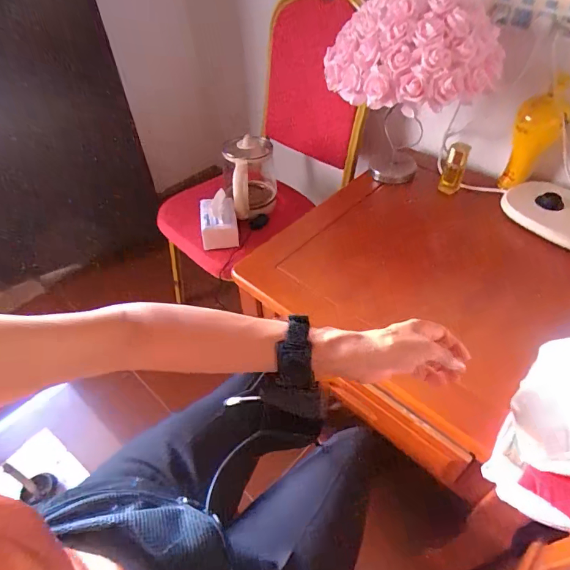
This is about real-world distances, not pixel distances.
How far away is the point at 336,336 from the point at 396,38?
2.071ft

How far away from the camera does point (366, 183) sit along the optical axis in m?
0.992

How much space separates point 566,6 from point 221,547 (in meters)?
1.070

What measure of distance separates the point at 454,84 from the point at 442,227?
305 mm

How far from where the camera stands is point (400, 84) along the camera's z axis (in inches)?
29.20

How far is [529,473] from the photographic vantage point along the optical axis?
0.428 metres

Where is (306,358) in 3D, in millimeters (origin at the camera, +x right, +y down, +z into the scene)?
(21, 73, 400)

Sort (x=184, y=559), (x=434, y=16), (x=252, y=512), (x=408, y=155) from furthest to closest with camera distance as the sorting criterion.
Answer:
(x=408, y=155) > (x=434, y=16) > (x=252, y=512) > (x=184, y=559)

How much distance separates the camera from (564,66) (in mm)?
823

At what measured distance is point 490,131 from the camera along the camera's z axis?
974 mm

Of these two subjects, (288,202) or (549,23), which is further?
(288,202)

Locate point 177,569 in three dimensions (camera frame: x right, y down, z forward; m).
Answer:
(-0.109, 0.289, 0.405)

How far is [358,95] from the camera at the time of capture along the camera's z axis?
30.61 inches

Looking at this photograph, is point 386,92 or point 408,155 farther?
point 408,155

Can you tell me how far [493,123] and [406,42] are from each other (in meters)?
0.367

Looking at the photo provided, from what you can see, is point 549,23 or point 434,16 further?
point 549,23

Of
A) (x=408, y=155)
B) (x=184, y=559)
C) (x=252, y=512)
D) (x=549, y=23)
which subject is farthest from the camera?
(x=408, y=155)

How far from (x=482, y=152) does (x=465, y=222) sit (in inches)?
9.47

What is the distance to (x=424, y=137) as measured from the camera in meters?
1.002

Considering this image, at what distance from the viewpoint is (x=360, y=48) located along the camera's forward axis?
2.534ft

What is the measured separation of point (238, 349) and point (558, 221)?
2.516 ft

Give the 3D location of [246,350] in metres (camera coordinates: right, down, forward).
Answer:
(-0.041, 0.068, 0.417)

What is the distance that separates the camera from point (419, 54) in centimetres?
72.4
